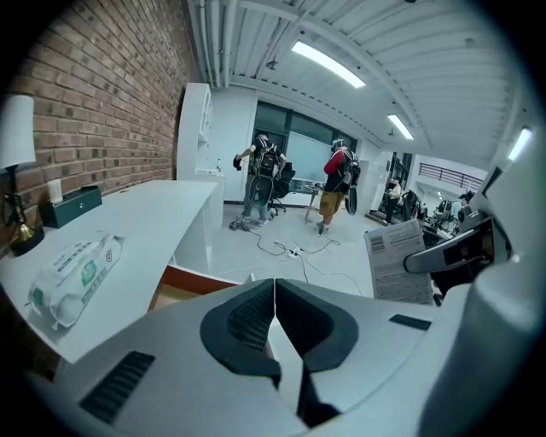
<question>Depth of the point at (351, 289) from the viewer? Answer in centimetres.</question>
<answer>The depth is 109.2 cm.</answer>
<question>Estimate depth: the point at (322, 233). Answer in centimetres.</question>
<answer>It's 219.4 cm away.</answer>
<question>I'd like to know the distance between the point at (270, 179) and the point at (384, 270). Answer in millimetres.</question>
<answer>Looks like 1904 mm.</answer>
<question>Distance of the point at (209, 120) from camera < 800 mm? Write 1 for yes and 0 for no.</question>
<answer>0</answer>
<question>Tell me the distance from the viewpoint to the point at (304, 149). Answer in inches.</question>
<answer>Roughly 138.4 in from the viewpoint.</answer>
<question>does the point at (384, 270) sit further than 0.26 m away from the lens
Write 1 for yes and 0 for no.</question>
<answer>0</answer>
